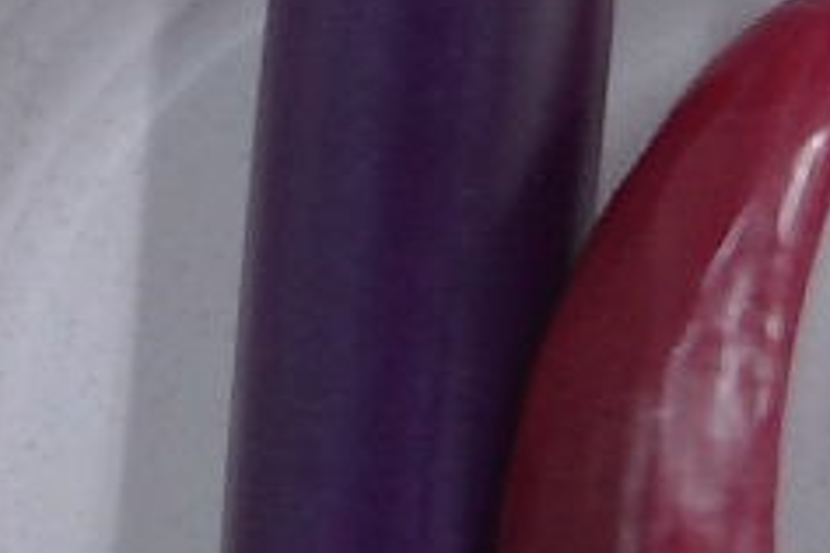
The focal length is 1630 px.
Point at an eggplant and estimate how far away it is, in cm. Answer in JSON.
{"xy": [439, 12], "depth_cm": 17.7}
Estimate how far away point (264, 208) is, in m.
0.18
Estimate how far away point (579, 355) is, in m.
0.18
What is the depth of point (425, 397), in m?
0.18
